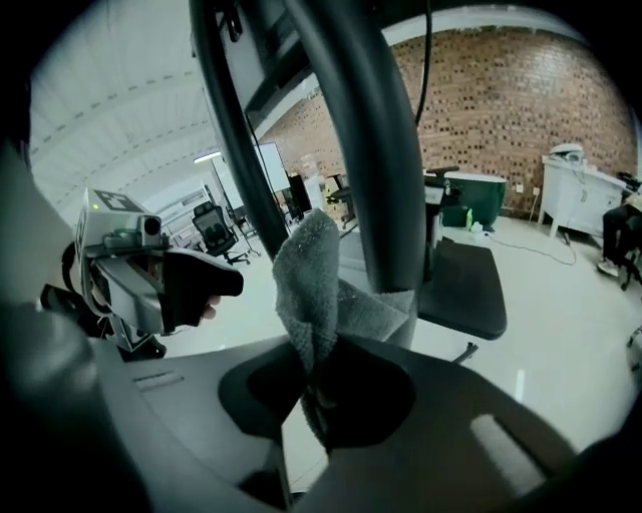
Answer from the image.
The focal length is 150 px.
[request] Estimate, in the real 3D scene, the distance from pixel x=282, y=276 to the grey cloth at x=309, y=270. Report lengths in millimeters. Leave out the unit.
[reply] 18
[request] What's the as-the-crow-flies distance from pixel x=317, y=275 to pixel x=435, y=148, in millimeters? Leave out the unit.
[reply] 2444
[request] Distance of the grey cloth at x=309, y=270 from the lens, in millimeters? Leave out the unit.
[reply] 97
